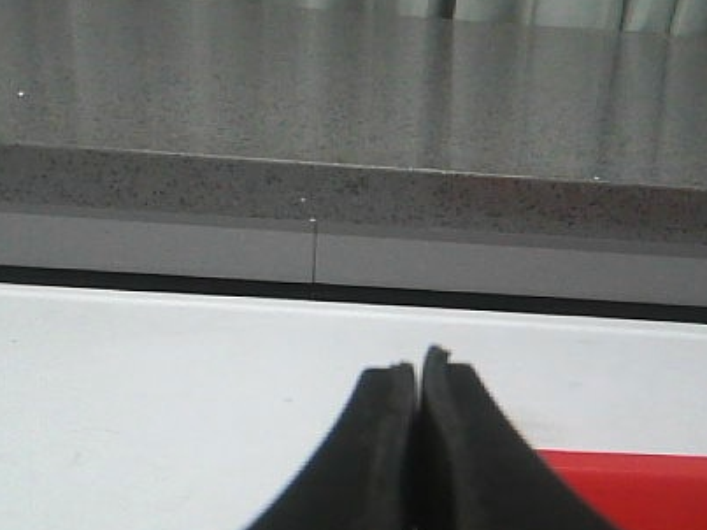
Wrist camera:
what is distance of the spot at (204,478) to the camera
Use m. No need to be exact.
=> approximately 0.42 m
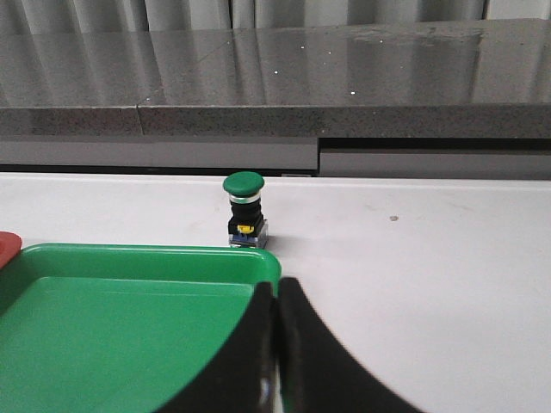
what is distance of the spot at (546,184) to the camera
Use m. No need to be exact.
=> approximately 0.50 m
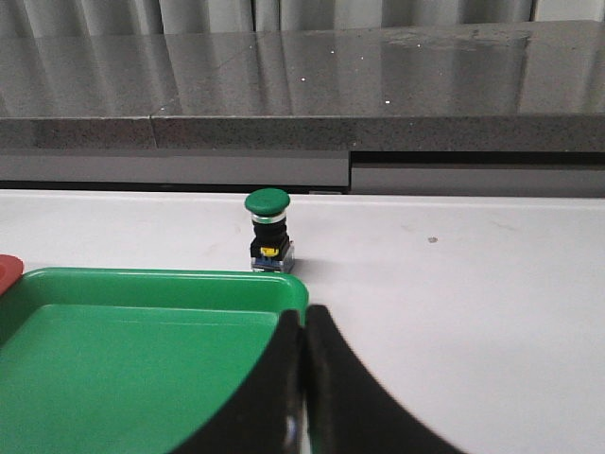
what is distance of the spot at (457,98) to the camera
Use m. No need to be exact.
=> approximately 0.53 m
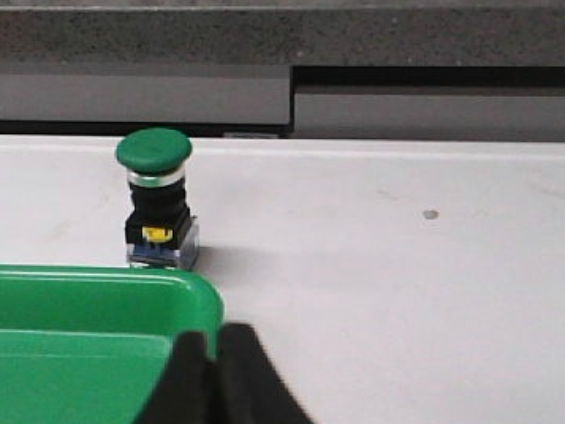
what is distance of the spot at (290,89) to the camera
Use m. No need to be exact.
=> approximately 0.55 m
